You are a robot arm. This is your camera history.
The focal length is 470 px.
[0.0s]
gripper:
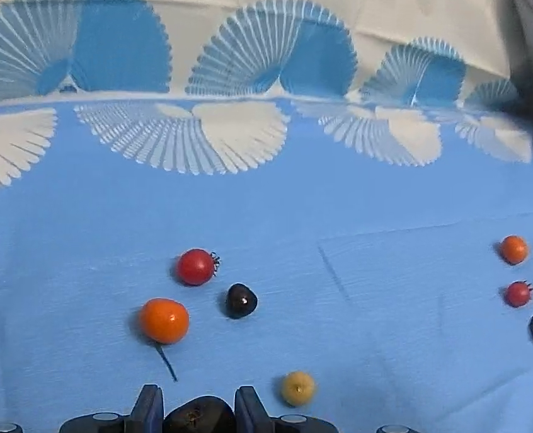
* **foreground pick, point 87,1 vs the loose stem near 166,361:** loose stem near 166,361
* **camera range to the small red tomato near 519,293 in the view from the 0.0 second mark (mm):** 505
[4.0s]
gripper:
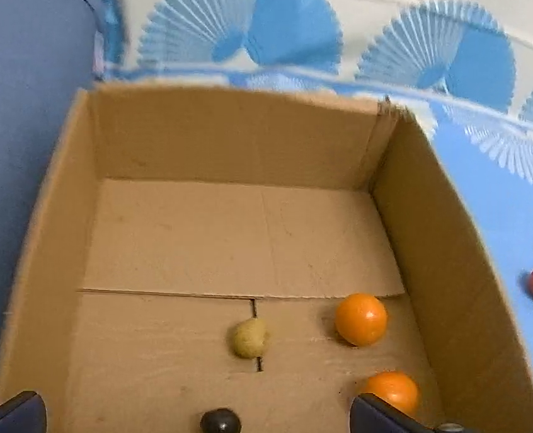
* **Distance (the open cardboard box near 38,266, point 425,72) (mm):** 597
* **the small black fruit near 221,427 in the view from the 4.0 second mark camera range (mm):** 261
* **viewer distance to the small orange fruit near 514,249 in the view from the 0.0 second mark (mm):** 562
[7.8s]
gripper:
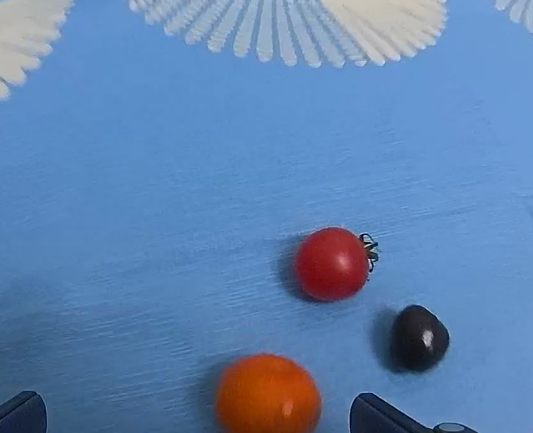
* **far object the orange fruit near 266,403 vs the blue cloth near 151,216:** blue cloth
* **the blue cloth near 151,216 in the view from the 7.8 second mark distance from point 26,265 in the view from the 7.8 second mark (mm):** 63
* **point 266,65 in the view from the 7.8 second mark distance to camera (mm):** 275
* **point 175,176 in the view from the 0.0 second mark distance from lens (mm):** 499
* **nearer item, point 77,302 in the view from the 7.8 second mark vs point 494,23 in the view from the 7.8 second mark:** point 77,302 in the view from the 7.8 second mark
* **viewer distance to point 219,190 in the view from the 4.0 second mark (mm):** 440
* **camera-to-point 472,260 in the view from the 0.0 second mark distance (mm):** 547
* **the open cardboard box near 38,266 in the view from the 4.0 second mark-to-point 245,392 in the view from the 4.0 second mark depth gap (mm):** 61
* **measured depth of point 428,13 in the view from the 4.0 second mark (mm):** 594
